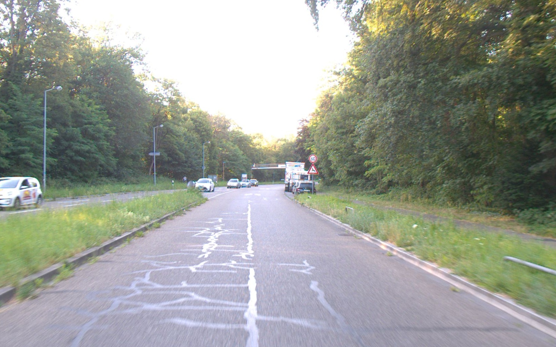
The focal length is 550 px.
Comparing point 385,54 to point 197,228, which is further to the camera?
point 385,54

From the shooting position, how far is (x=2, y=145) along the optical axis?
39.4 meters

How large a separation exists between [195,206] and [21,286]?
70.9 feet

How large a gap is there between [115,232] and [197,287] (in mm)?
6106

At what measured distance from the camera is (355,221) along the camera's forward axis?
1625 centimetres

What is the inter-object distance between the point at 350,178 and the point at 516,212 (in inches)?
1493

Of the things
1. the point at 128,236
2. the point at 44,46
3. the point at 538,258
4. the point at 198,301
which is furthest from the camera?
the point at 44,46

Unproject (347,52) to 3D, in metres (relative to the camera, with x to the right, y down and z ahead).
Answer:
(4.53, -7.48, 36.05)

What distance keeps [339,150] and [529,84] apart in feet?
113

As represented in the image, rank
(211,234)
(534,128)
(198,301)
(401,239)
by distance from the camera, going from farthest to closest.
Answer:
(534,128) > (211,234) > (401,239) > (198,301)

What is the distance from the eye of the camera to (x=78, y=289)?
762 centimetres

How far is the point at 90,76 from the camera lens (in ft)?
214

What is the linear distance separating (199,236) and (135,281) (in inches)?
257

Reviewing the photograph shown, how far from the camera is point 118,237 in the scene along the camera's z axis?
13126mm

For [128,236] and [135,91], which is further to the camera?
[135,91]

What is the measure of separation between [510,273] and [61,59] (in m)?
47.5

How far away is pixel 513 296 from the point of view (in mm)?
6950

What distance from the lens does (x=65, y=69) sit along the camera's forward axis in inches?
1927

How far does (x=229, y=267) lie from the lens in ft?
31.8

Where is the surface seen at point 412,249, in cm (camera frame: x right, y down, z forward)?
(273, 147, 1132)

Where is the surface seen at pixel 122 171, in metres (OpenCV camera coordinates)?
(-19.76, -0.24, 69.63)

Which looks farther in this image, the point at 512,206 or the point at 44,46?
the point at 44,46

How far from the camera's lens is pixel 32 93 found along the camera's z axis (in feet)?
166
